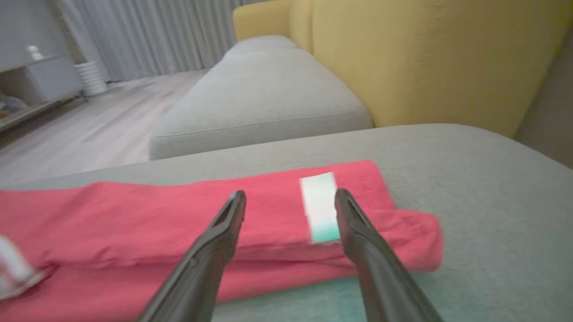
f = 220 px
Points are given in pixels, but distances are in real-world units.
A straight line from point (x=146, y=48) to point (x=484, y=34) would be 376.8 centimetres long.
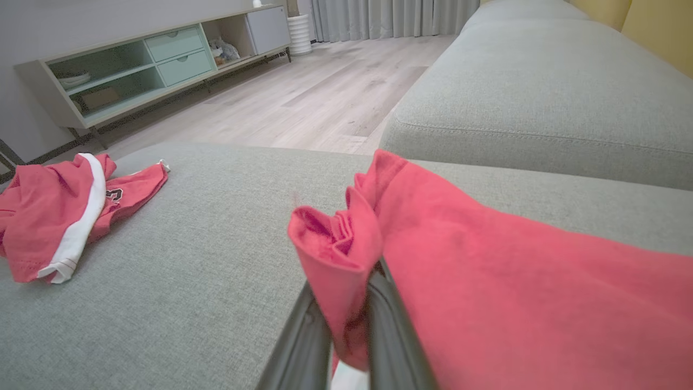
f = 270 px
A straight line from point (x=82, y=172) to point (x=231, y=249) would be 23.2 centimetres long.
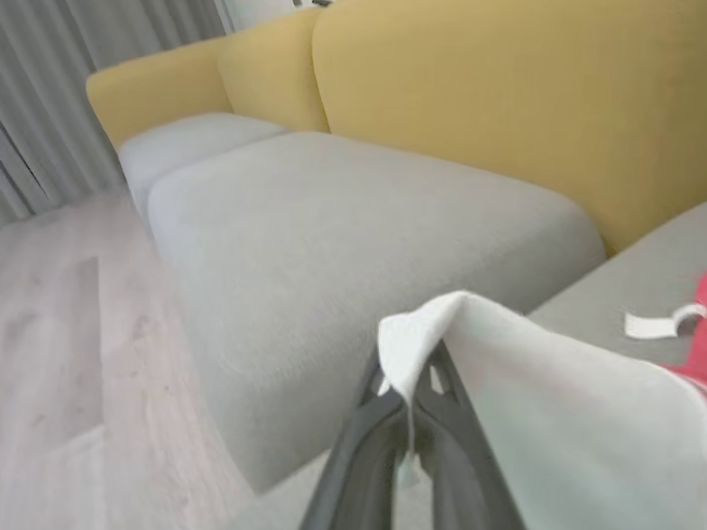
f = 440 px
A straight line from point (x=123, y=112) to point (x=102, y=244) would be 79.5 centimetres long.
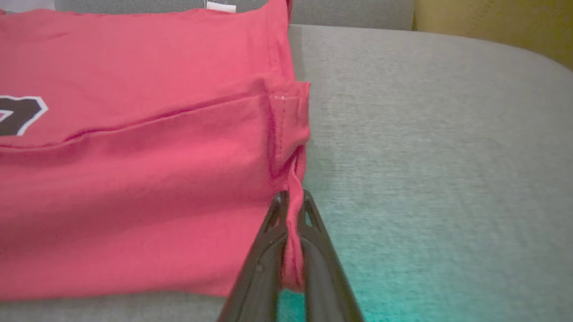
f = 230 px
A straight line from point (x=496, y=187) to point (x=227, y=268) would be 13.9 centimetres long.
